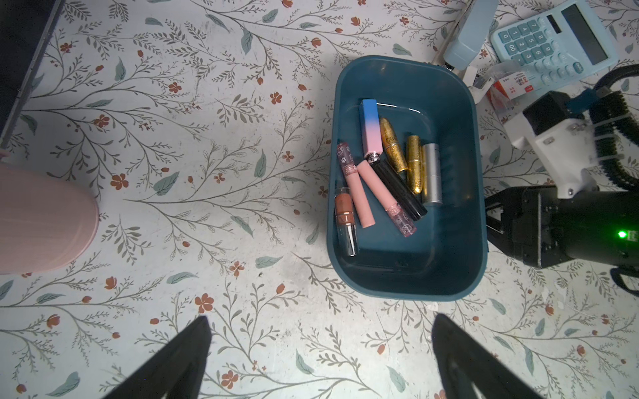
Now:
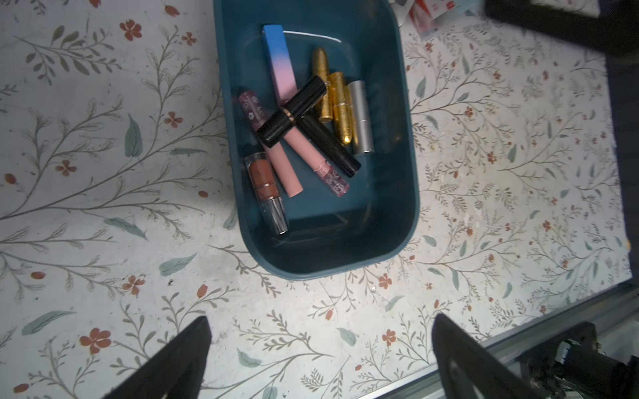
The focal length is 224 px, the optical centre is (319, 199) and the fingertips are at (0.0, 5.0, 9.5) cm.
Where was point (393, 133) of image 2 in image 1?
[463, 191]
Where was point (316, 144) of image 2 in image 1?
[389, 187]
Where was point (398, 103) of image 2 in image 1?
[469, 165]
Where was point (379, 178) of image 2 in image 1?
[445, 228]
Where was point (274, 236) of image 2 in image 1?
[344, 258]
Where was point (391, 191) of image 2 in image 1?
[457, 241]
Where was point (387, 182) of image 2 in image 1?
[453, 232]
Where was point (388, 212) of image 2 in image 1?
[451, 260]
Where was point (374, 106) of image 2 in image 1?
[446, 165]
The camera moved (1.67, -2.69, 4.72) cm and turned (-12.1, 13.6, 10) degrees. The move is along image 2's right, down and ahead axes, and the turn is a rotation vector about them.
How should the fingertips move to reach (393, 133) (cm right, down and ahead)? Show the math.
Match in image 1: (463, 191)
Lens distortion: small
Without the rotation = (463, 191) rotated by (12.1, -13.6, -10) degrees = (394, 127)
Parallax in y = 127 - 133 = -6 px, too small to triangulate
Depth by eye ≈ 23.4 cm
Right of the camera ≈ 7.7 cm
Down from the camera ≈ -6.5 cm
From the fingertips = (right, down, depth) - fingertips = (7.7, -6.5, 23.4) - (0.0, 5.0, 9.5) = (7.7, -11.5, 13.9) cm
Between the fingers? no
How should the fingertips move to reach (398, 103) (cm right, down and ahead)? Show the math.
Match in image 1: (469, 165)
Lens distortion: small
Without the rotation = (469, 165) rotated by (12.1, -13.6, -10) degrees = (397, 101)
Parallax in y = 101 - 103 = -2 px, too small to triangulate
Depth by eye ≈ 22.3 cm
Right of the camera ≈ 7.9 cm
Down from the camera ≈ -9.0 cm
From the fingertips = (right, down, depth) - fingertips = (7.9, -9.0, 22.3) - (0.0, 5.0, 9.5) = (7.9, -14.0, 12.8) cm
Between the fingers? no
